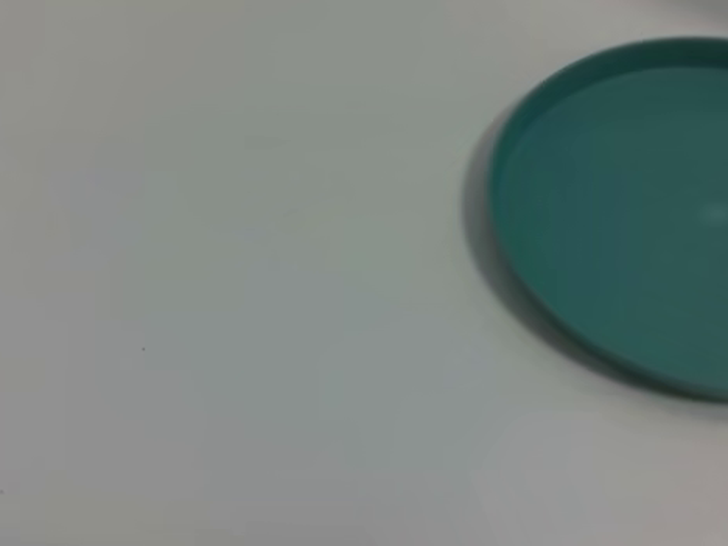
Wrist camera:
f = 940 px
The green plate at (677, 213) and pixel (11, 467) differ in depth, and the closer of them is pixel (11, 467).
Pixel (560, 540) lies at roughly 39 cm from the camera.
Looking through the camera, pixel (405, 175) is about 52 cm away.
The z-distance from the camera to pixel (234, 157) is 54 cm.
